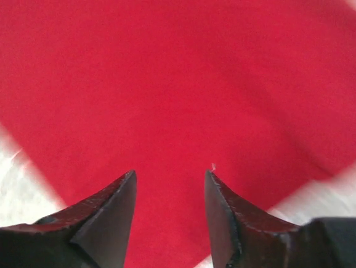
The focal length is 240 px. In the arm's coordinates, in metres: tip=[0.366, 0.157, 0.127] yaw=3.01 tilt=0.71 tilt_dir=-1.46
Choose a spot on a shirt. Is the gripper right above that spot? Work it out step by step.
Shirt: pixel (173, 81)
Where the gripper would land: (195, 144)
Error right in the image ≈ -0.023 m
Error up in the image ≈ 0.066 m
Image right, in the arm's axes = (cos(yaw), sin(yaw)) = (cos(3.01), sin(3.01)) = (-0.991, 0.131)
Image up, in the arm's axes = (-sin(yaw), cos(yaw)) = (-0.131, -0.991)
Move = error right × image right + error up × image up = -0.023 × (-0.991, 0.131) + 0.066 × (-0.131, -0.991) = (0.014, -0.068) m
Target = tip + move = (0.366, 0.157) + (0.014, -0.068) = (0.380, 0.089) m
Length of the move = √(0.014² + (-0.068)²) = 0.069 m
Lined up (within 0.02 m)? 0.069 ≥ 0.02, so no
